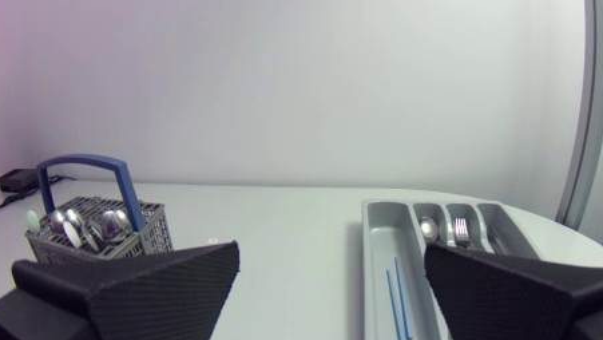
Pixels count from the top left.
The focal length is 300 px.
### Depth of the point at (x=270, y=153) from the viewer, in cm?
Roughly 77.3 cm.

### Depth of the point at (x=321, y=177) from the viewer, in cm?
Roughly 78.0 cm.

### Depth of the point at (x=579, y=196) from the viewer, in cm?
Roughly 46.5 cm.

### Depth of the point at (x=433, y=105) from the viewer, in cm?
Roughly 68.5 cm.

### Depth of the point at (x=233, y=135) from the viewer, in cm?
Roughly 76.8 cm.

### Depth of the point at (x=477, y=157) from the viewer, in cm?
Roughly 71.5 cm.

